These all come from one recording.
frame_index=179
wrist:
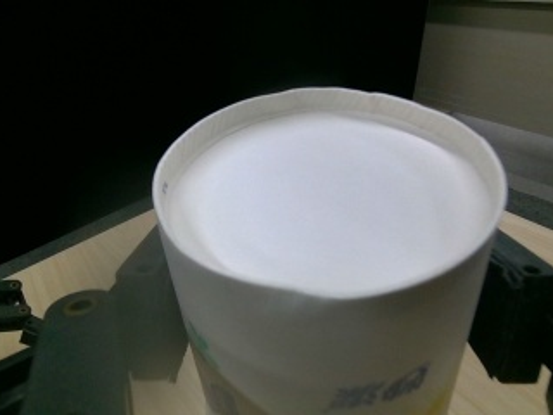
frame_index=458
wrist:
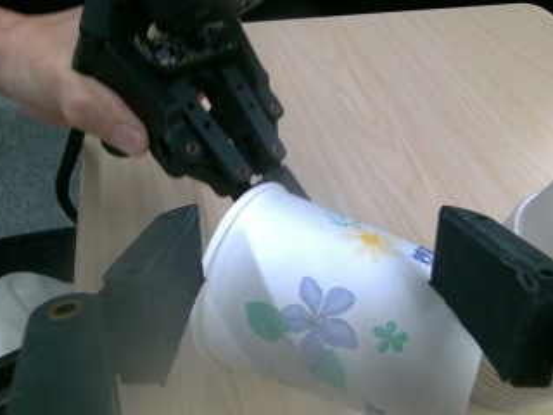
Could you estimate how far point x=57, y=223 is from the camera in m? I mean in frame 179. I'd estimate 0.75 meters.
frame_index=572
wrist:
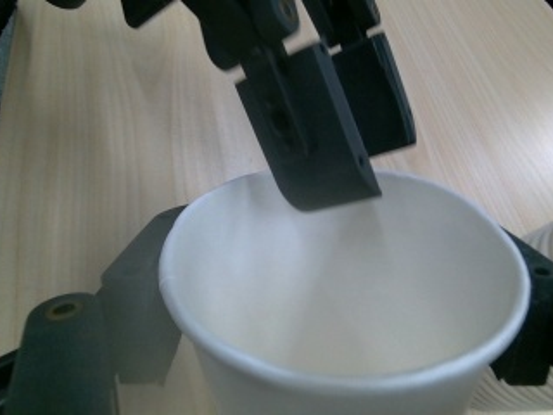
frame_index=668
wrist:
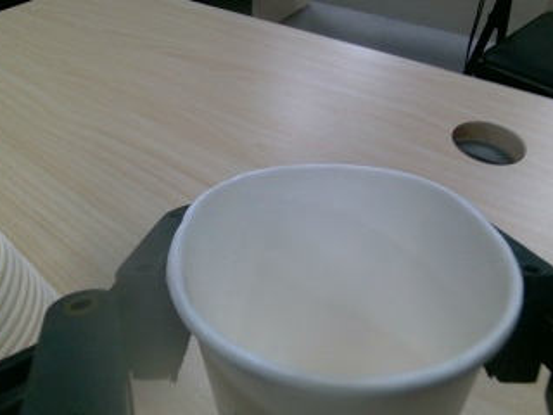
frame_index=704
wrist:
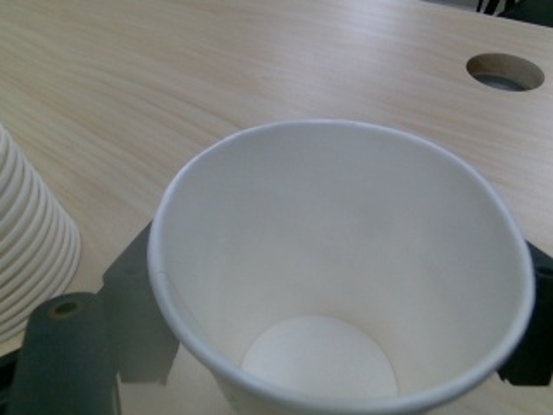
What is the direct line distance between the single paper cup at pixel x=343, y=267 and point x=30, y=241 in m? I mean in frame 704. approx 0.11 meters
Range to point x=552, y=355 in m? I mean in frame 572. Point x=552, y=355 sits about 0.07 meters away.
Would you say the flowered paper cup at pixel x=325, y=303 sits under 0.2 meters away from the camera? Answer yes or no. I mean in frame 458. Yes
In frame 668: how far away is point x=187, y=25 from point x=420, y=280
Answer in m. My estimate is 0.42 meters.
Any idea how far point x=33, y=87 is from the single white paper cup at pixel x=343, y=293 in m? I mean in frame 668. It comes to 0.35 meters.
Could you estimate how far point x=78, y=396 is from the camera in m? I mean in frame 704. Close to 0.05 meters.
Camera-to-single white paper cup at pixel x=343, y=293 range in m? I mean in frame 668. The camera is 0.10 meters from the single white paper cup at pixel x=343, y=293.
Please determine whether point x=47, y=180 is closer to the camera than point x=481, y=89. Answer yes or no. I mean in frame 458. No
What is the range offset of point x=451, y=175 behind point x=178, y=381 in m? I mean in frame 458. It's 0.11 meters farther away.
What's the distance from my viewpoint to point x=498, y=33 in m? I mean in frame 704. Its depth is about 0.29 meters.
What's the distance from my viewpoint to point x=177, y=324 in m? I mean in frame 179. I'd say 0.08 meters.
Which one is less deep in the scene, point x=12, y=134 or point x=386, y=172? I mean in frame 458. It's point x=386, y=172.
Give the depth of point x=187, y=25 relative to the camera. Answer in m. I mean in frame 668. Depth: 0.42 meters.
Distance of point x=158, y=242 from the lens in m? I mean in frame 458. Around 0.08 meters.
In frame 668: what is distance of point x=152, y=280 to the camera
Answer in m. Its depth is about 0.07 meters.
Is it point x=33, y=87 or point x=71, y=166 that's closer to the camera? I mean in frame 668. It's point x=71, y=166.
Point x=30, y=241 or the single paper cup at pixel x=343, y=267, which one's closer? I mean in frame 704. The single paper cup at pixel x=343, y=267, by the look of it.
